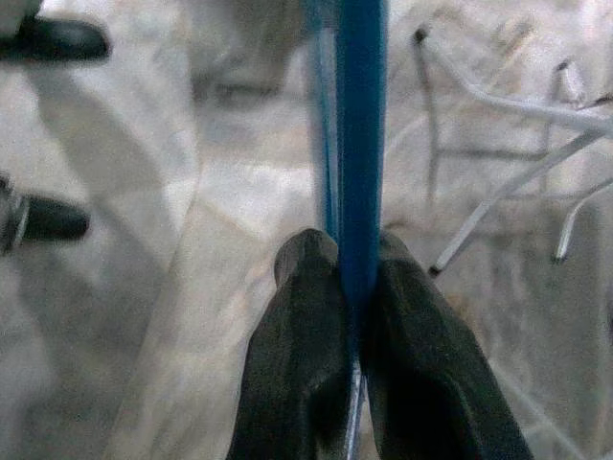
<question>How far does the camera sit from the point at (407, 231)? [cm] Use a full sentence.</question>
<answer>Looking through the camera, the point at (407, 231) is about 90.2 centimeters away.</answer>
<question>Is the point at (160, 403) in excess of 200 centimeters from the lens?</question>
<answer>no</answer>
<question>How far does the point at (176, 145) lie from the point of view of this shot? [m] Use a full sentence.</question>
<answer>From the lens, the point at (176, 145) is about 0.692 meters away.</answer>
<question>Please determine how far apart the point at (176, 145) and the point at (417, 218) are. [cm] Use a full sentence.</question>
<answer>From the point at (176, 145) to the point at (417, 218) it is 55.4 centimeters.</answer>
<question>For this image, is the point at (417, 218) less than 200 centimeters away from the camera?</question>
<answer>yes</answer>
